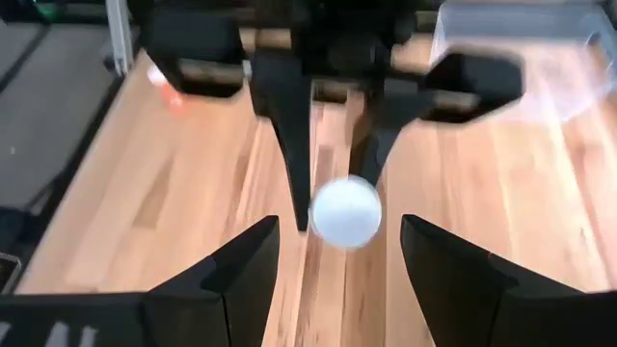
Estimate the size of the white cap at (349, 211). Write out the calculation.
Real size: about 2.8 cm
Edge pixels: (309, 211), (381, 211)
Size in pixels = 381 - 309 = 72 px
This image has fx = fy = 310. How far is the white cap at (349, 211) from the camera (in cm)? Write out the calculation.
Distance from the camera = focal length * real size / size in pixels = 310 * 2.8 / 72 = 12.1 cm
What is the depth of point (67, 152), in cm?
41.6
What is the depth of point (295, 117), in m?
0.15
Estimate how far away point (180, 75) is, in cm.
16.3
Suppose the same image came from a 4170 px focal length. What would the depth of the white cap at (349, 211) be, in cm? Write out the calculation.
Distance from the camera = focal length * real size / size in pixels = 4170 * 2.8 / 72 = 162.2 cm
